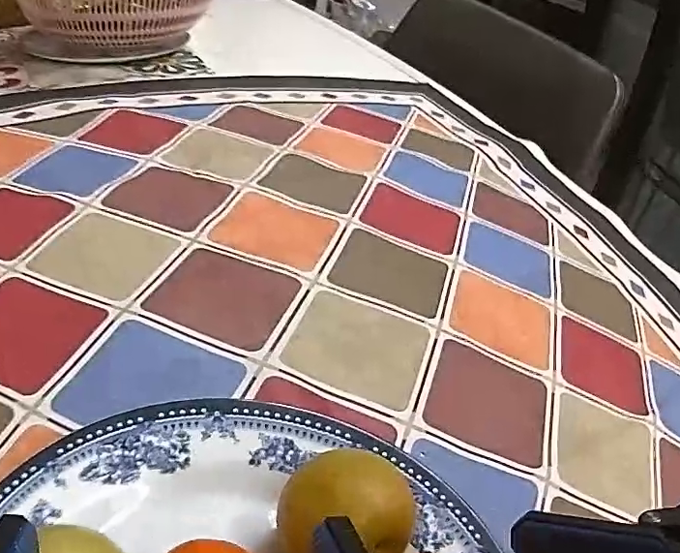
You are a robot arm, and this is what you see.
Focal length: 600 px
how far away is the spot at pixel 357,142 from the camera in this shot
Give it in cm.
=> Approximately 51.7 centimeters.
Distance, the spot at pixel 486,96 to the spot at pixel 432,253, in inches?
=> Approximately 16.4 inches.
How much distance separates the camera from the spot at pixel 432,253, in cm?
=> Approximately 39.9 centimeters.
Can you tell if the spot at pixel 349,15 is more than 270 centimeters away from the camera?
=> No.
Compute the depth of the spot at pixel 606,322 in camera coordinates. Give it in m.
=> Approximately 0.398 meters.
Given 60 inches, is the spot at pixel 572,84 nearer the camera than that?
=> Yes.
